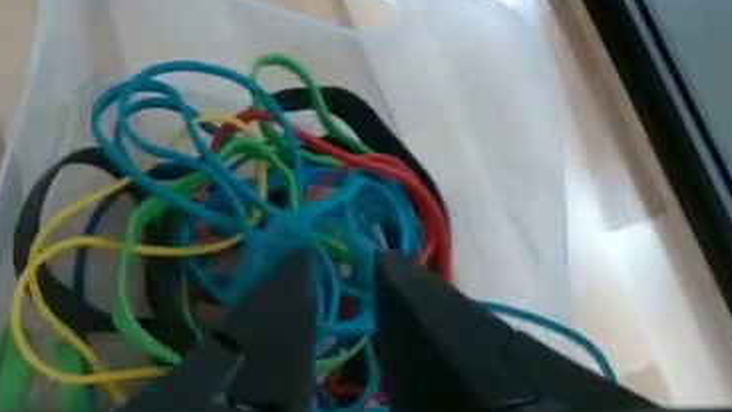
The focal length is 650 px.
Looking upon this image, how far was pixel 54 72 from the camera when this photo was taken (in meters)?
0.205

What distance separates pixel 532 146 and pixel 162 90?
17.0cm

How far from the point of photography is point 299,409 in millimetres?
62

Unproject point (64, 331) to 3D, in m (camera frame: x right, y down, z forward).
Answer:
(-0.070, 0.029, 0.146)

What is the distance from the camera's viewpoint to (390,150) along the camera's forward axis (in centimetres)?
21.1

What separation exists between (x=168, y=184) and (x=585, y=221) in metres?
0.189

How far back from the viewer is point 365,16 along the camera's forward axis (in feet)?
0.882

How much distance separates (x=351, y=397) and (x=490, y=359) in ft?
0.331

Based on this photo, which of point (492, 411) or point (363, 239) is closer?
point (492, 411)

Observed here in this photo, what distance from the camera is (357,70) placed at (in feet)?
0.850

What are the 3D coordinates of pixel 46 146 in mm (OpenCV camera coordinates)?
(-102, -19, 197)

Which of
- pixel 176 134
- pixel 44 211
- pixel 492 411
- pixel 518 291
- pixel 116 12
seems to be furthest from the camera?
pixel 518 291

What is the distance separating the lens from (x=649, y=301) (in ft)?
0.948

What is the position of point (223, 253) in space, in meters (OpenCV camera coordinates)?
(-0.037, 0.012, 0.167)

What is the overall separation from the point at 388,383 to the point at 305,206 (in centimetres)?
8.1

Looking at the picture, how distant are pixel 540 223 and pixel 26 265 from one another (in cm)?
19.9

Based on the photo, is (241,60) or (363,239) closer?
(363,239)

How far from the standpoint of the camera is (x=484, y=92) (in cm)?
28.5

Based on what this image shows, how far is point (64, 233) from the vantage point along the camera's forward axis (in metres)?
0.153

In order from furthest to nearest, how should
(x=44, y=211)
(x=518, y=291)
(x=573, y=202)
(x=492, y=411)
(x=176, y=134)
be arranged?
1. (x=573, y=202)
2. (x=518, y=291)
3. (x=176, y=134)
4. (x=44, y=211)
5. (x=492, y=411)

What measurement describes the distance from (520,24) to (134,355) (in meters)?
0.234

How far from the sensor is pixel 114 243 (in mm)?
154

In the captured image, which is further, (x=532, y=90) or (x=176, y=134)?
(x=532, y=90)
